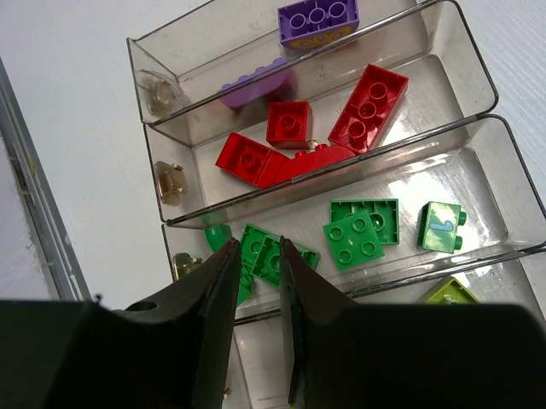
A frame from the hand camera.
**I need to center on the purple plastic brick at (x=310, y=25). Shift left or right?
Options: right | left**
right

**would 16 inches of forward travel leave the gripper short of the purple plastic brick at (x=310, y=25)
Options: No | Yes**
No

